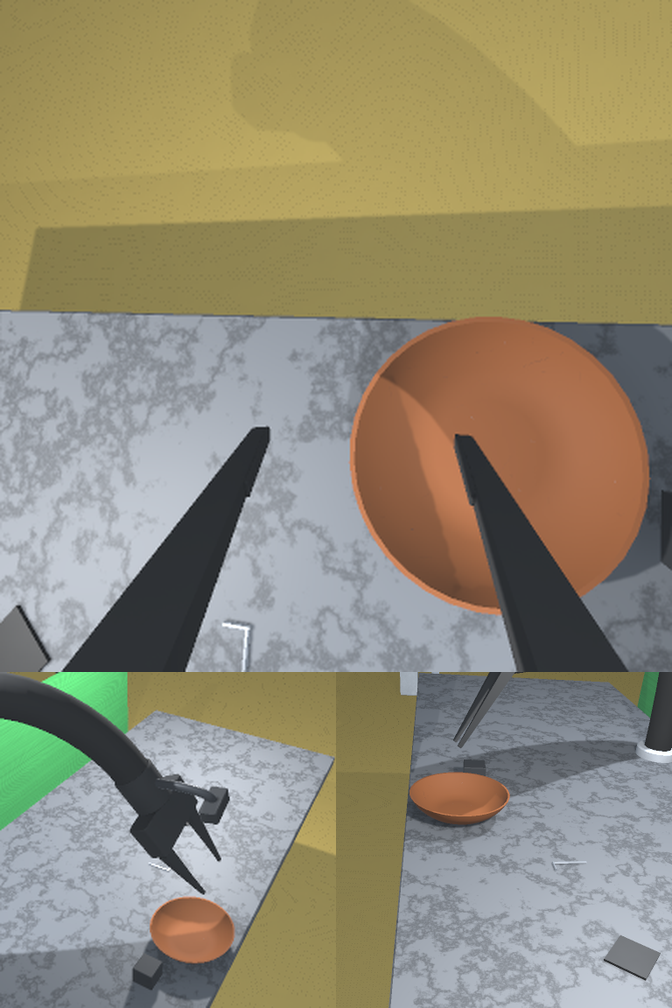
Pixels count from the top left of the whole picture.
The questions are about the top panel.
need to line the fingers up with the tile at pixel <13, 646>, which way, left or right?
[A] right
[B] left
B
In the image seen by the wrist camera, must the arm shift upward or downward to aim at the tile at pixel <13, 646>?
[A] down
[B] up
A
